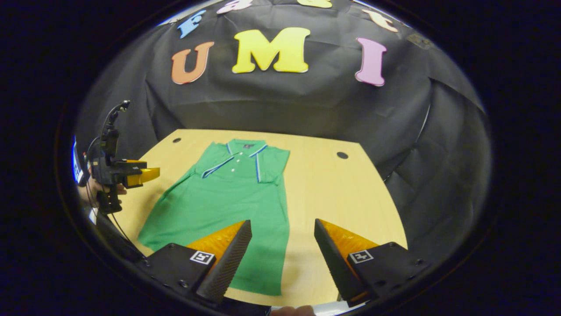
Relative to the table seen at <342, 193>, the point at <250, 101> is further back by 222 mm.
The distance between the lens and the point at <251, 63> is 490 mm.
The distance from the camera to the green polo shirt seen at <219, 206> is 329 mm.
distance from the green polo shirt seen at <219, 206> to the table seen at <342, 193> is roughly 356 mm
Judging by eye, the point at <226, 213> is 313 mm from the camera.
